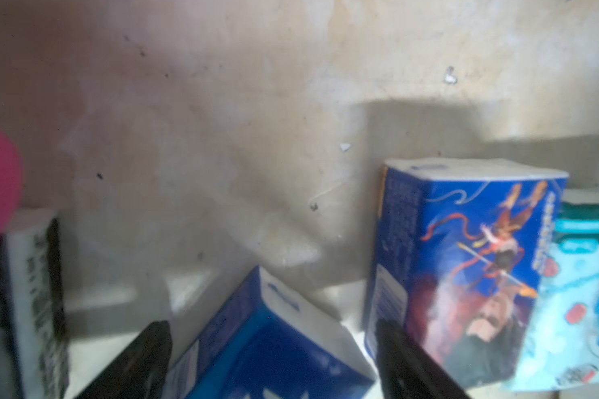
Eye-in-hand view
Reaching the storage box at 467,214 means the fingers travel 5.4 cm to the right, 4.5 cm up and 0.4 cm forward.
